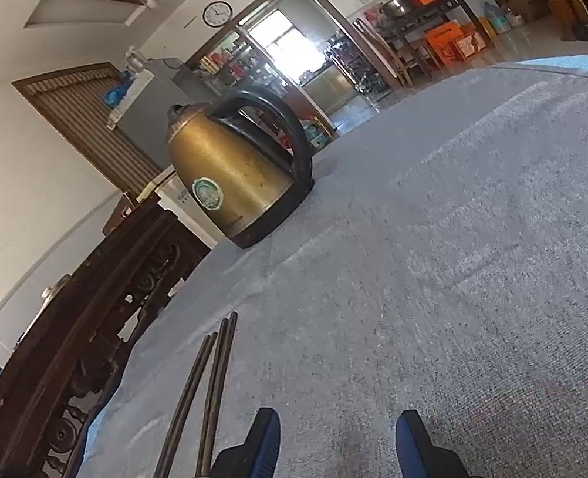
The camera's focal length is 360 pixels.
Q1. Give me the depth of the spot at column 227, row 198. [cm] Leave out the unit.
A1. 46.9

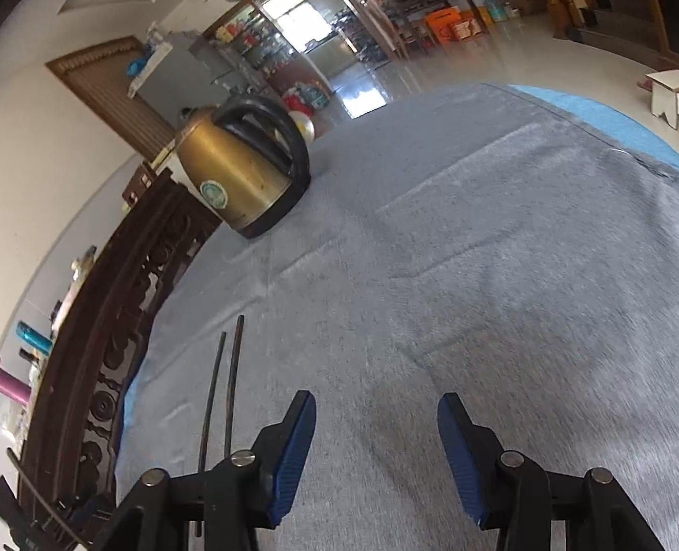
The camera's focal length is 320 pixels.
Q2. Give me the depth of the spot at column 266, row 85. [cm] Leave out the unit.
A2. 335.0

